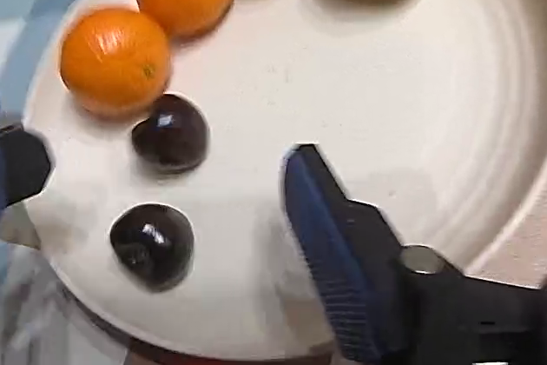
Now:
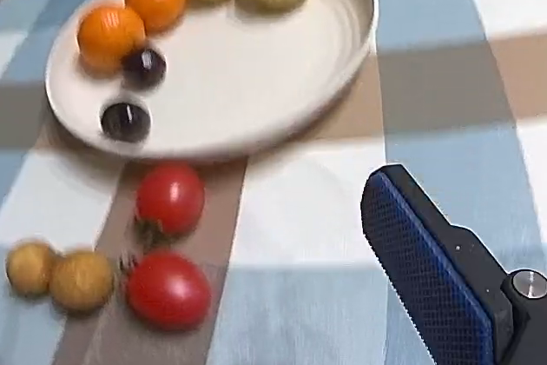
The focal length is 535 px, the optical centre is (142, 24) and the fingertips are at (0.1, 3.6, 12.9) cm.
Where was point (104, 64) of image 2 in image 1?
[109, 106]
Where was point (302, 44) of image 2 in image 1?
[434, 69]
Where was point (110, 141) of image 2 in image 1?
[131, 283]
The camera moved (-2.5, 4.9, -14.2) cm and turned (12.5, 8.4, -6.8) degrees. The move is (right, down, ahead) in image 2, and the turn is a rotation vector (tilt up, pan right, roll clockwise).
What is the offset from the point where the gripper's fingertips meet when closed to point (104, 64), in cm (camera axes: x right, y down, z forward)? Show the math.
In image 1: (109, 106)
Lens distortion: small
Corrected for the turn = (109, 106) rotated by (-12.5, -8.4, 6.8) degrees = (7, 225)
Parallax in y = 225 - 64 = 161 px
Pixels from centre = 225 - 24 = 201 px
Depth = (focal length * move down - pixels from centre * move ahead) / parallax = (535 * 4.9 - 201 * (-14.2)) / 161 = (2621.5 - (-2854.2)) / 161 = 5475.7 / 161 = 34.0 cm
Right of the camera = (x - centre x) * depth / focal length = (104 - 142) * 34.0 / 535 = -2.4 cm
Down from the camera = (y - centre y) * depth / focal length = (64 - 24) * 34.0 / 535 = 2.5 cm
From the fingertips = (right, down, depth) - fingertips = (-2.4, 2.5, 34.0) - (0.1, 3.6, 12.9) = (-2.5, -1.1, 21.1) cm
Would closing now pinch that exact spot? no
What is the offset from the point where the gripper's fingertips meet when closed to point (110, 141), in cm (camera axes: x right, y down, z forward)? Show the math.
In image 1: (131, 283)
Lens distortion: large, but it mostly cancels out here
Corrected for the turn = (131, 283) rotated by (-12.5, -8.4, 6.8) degrees = (0, 445)
Parallax in y = 445 - 141 = 304 px
Pixels from centre = 445 - 24 = 421 px
Depth = (focal length * move down - pixels from centre * move ahead) / parallax = (535 * 4.9 - 421 * (-14.2)) / 304 = (2621.5 - (-5978.2)) / 304 = 8599.7 / 304 = 28.3 cm
Right of the camera = (x - centre x) * depth / focal length = (110 - 142) * 28.3 / 535 = -1.7 cm
Down from the camera = (y - centre y) * depth / focal length = (141 - 24) * 28.3 / 535 = 6.2 cm
From the fingertips = (right, down, depth) - fingertips = (-1.7, 6.2, 28.3) - (0.1, 3.6, 12.9) = (-1.8, 2.6, 15.4) cm
Would closing now pinch that exact spot? no
